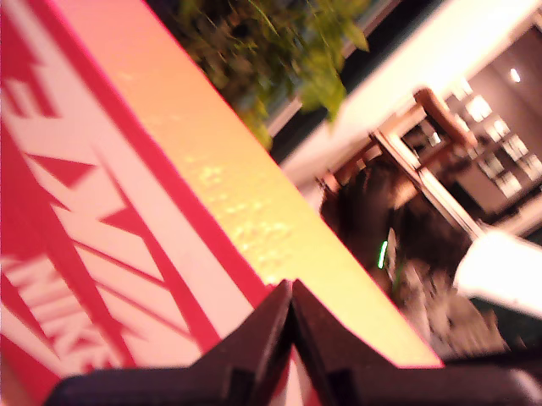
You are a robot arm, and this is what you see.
| further back: the spot at (456, 381) or the spot at (514, 364) | spot at (514, 364) |
| the spot at (338, 331) depth (meters) | 0.094 |
| foreground pick, the spot at (340, 333) vs the spot at (174, 392) | spot at (174, 392) |
